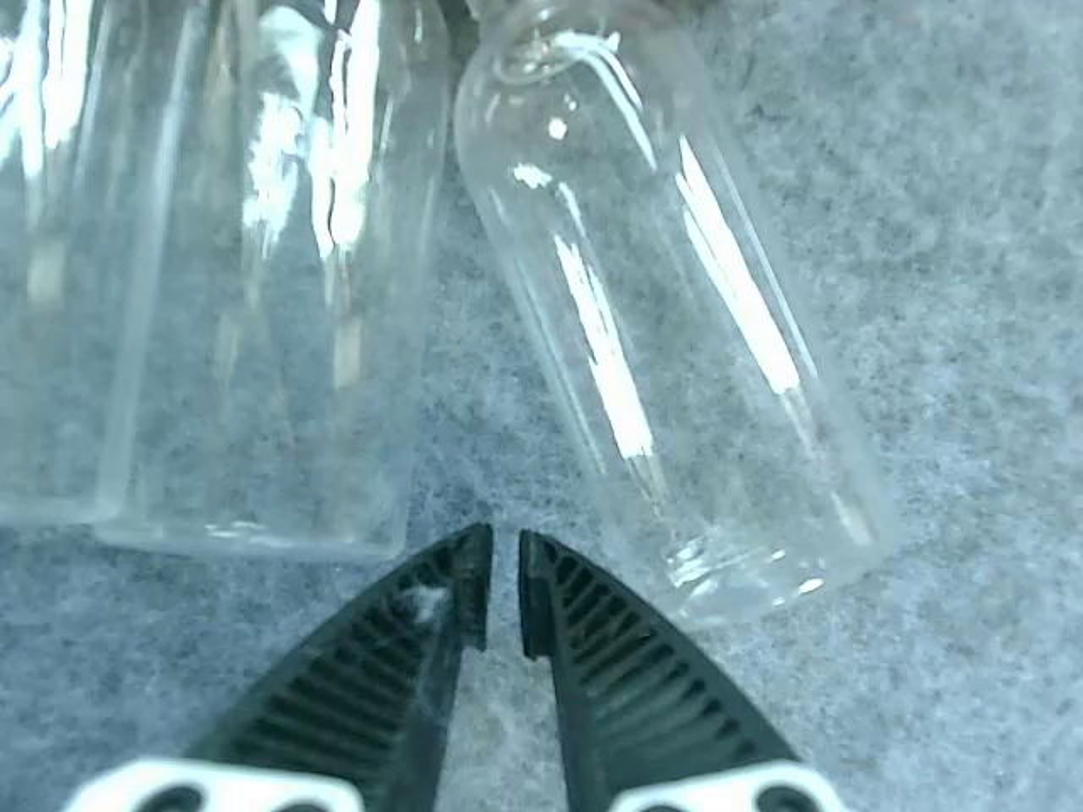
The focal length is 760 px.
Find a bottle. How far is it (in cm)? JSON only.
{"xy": [713, 430], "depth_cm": 13.9}
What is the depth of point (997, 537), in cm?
14.2
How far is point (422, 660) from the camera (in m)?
0.096
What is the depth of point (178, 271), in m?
0.133
